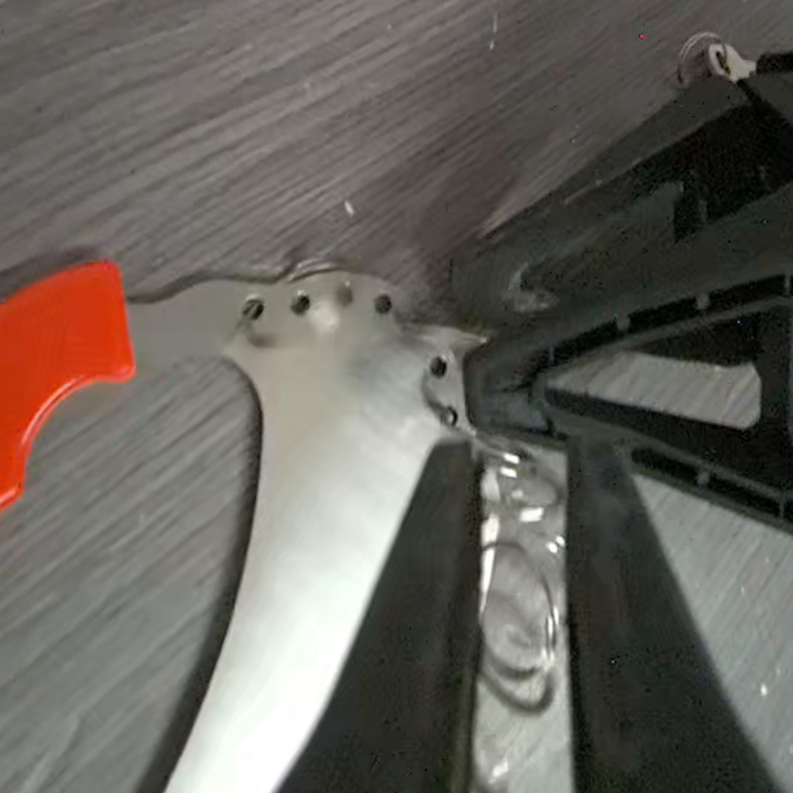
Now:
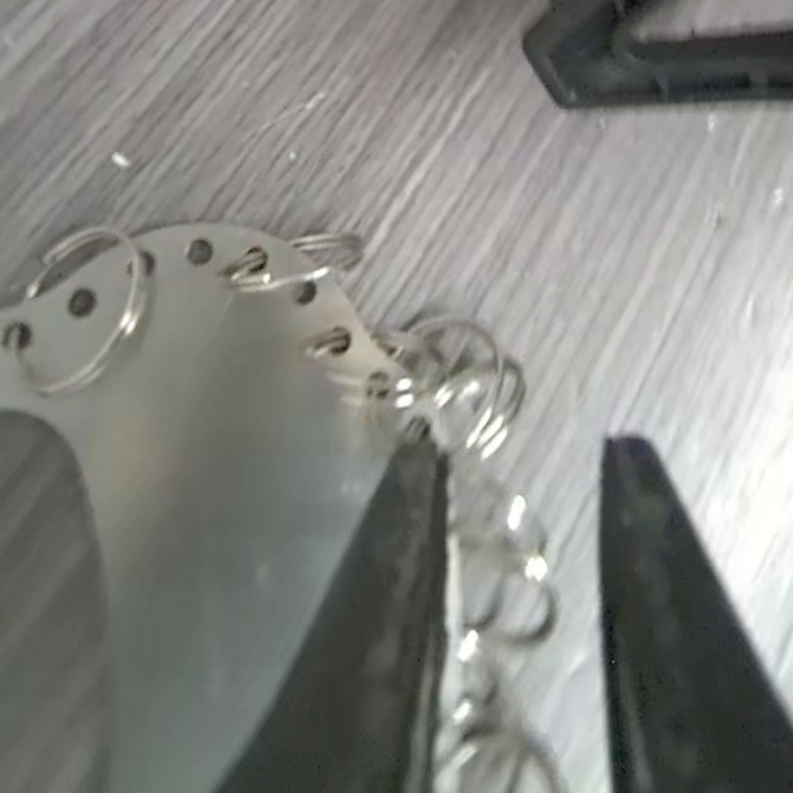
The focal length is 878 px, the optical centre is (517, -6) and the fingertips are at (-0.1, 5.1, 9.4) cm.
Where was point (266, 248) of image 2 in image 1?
[422, 322]
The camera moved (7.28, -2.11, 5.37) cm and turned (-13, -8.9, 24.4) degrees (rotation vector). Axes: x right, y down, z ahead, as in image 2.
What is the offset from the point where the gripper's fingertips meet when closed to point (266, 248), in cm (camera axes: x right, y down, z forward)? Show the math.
Match in image 1: (422, 322)
Lens distortion: small
With the camera's turn undone = (422, 322) rotated by (13, 8.9, -24.4) degrees = (653, 97)
Shift in x = 653 - 266 = 387 px
Pixels from centre = 653 - 517 = 136 px
Depth = (focal length * move right - pixels from centre * move ahead) / shift = (878 * 7.28 - 136 * 5.37) / 387 = (6391.84 - 730.32) / 387 = 5661.52 / 387 = 14.6 cm
Right of the camera ~ -4.2 cm
Down from the camera ~ 4.0 cm
From the fingertips = (right, down, depth) - fingertips = (-4.2, 4.0, 14.6) - (-0.1, 5.1, 9.4) = (-4.1, -1.1, 5.2) cm
Would the fingertips close on that exact spot? no
